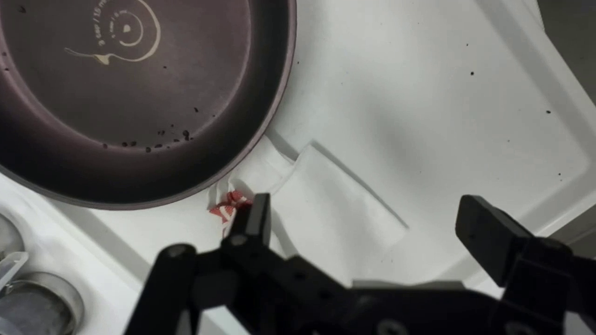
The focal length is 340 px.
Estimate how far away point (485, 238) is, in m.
0.138
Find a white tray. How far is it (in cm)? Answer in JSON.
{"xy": [442, 93], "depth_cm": 32.3}
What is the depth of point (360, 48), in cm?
31.4
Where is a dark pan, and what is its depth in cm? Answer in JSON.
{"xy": [139, 93], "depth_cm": 32.6}
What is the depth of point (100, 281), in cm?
38.9
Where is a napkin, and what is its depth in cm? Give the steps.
Pixel: (335, 204)
Endpoints: (281, 183), (374, 261)
Size in pixels = sqrt((374 - 281)**2 + (261 - 183)**2) = 121 px
True size ~ 13.3 cm
Depth = focal length * true size / size in pixels = 340 * 13.3 / 121 = 37.4 cm
